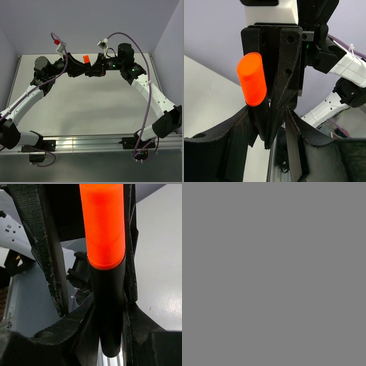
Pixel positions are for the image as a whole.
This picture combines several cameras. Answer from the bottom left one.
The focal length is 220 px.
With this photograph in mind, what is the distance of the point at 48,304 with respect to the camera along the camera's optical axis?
0.817 metres

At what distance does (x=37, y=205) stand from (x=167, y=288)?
0.464 meters

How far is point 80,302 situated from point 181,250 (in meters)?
0.346

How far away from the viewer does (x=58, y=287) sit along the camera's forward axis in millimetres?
120

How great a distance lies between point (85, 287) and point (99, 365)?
0.673 ft

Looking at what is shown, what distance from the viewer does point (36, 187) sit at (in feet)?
0.392

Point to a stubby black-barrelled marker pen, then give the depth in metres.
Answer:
(106,302), 0.107 metres

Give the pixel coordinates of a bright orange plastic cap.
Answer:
[103,219]

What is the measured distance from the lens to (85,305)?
111mm

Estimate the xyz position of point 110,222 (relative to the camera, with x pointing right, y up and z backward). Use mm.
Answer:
(8, 21, -84)

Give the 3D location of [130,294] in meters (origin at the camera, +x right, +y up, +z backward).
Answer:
(0.023, -0.011, -0.121)

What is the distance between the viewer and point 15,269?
1030 millimetres

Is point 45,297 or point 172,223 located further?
point 45,297

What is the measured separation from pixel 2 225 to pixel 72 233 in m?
0.349

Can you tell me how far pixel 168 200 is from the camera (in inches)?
25.21

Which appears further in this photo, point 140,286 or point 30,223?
point 140,286

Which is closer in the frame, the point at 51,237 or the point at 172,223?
the point at 51,237

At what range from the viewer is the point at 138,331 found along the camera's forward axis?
0.250 ft

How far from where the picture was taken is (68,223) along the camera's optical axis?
163 mm
